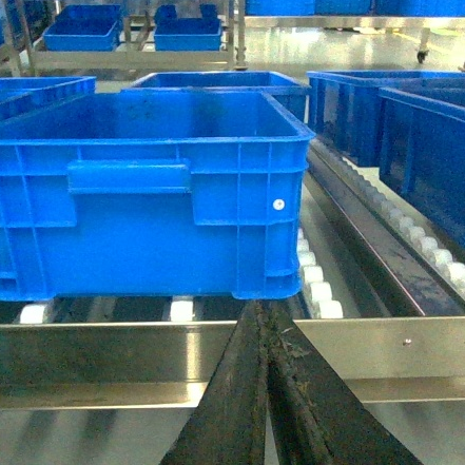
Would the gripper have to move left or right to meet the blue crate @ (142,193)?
Left

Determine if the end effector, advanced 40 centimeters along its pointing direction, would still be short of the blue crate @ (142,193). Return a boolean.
False

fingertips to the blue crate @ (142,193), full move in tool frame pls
7.9 centimeters to the left, 9.6 centimeters down and 25.7 centimeters forward

